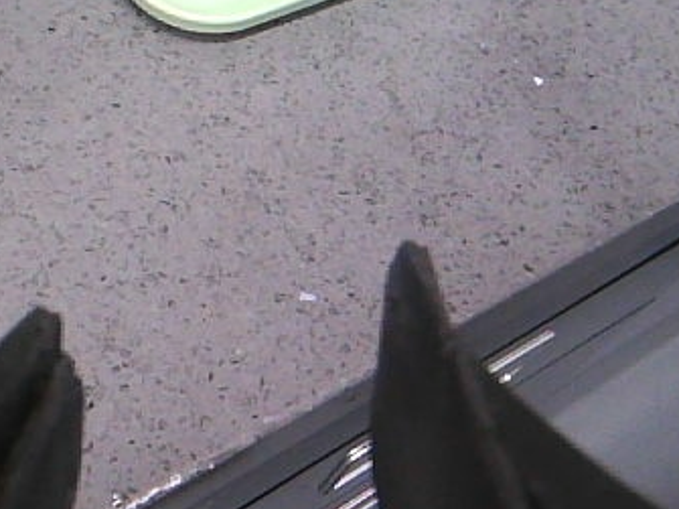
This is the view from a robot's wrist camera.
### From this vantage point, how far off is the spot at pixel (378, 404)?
130mm

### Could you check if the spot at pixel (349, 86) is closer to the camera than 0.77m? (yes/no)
yes

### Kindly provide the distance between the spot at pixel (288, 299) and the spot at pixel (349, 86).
92mm

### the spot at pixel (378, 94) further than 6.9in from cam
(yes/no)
yes

